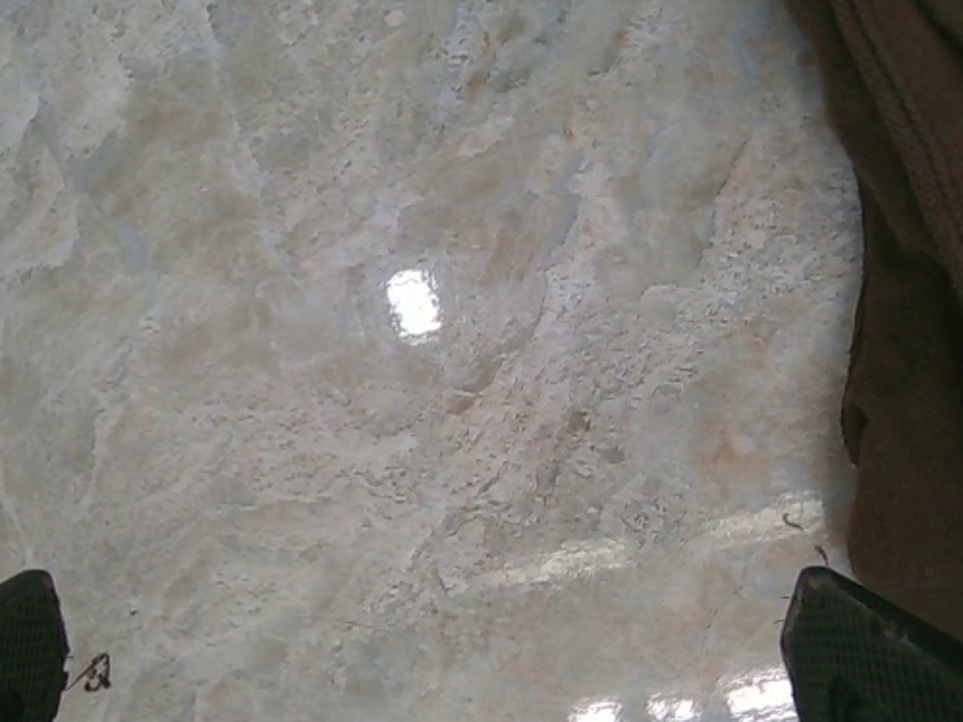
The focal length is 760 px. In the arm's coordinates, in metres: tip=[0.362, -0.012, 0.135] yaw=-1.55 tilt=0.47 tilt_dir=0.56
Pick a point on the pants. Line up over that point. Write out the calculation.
Pants: at (936, 269)
Going straight down, the gripper lands at: (538, 436)
Error right in the image ~ 0.095 m
Error up in the image ~ 0.045 m
Image right, in the arm's axes = (cos(yaw), sin(yaw)) = (cos(-1.55), sin(-1.55)) = (0.021, -1.000)
Image up, in the arm's axes = (-sin(yaw), cos(yaw)) = (1.000, 0.021)
Move = error right * image right + error up * image up = 0.095 * (0.021, -1.000) + 0.045 * (1.000, 0.021) = (0.047, -0.094) m
New position = tip + move = (0.362, -0.012) + (0.047, -0.094) = (0.409, -0.106) m
Length of the move = sqrt(0.047**2 + (-0.094)**2) = 0.105 m
Lined up to begin with (within 0.02 m)? 0.105 >= 0.02, so no
